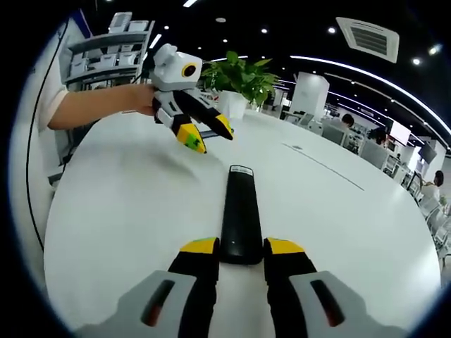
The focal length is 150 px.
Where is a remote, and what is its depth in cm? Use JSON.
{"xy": [241, 215], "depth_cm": 14.0}
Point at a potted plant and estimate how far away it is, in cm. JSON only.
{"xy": [237, 83], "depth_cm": 54.2}
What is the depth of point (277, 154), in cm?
35.0
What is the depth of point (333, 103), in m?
4.940
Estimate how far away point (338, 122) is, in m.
1.877
